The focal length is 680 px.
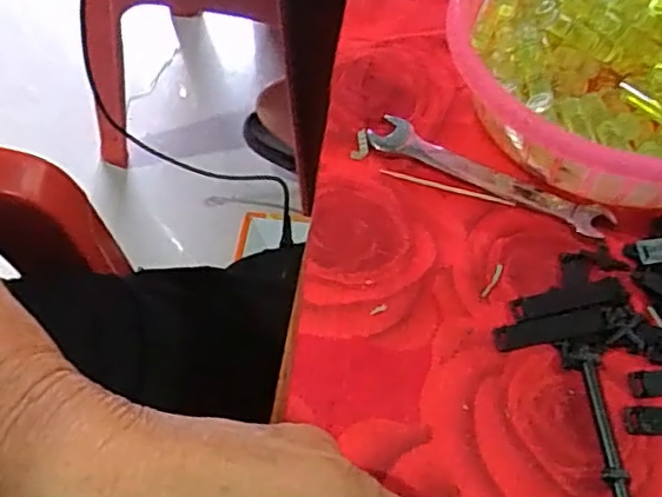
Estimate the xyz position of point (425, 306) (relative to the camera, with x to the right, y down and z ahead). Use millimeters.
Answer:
(39, 24, 283)

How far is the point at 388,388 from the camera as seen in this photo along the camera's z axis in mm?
264

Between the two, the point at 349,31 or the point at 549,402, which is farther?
the point at 349,31

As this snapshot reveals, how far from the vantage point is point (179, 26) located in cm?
113.0

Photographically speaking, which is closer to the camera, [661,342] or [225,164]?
[661,342]

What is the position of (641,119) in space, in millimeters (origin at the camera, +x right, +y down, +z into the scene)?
(148, -61, 324)

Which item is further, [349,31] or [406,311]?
[349,31]

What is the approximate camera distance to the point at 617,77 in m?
0.327

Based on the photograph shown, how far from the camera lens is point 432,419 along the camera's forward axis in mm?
257

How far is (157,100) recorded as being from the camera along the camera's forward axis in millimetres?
1035

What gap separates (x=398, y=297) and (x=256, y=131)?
641 mm

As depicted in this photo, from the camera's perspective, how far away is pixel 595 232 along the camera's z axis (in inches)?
11.89

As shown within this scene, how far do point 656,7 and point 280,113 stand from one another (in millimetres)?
596

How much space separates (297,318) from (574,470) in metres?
0.119

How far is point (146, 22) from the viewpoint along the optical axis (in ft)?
3.452

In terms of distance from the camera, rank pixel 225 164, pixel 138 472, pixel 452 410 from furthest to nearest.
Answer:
pixel 225 164 → pixel 452 410 → pixel 138 472

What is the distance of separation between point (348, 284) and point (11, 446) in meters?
0.154

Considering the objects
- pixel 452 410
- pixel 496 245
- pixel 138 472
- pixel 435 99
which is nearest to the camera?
pixel 138 472

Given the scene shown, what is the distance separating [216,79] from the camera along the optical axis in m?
1.082

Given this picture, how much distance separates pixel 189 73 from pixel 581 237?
35.59 inches

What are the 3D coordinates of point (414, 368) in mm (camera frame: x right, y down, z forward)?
(33, 47, 269)

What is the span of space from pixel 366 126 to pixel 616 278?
0.134 meters

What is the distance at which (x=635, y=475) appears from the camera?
0.247m
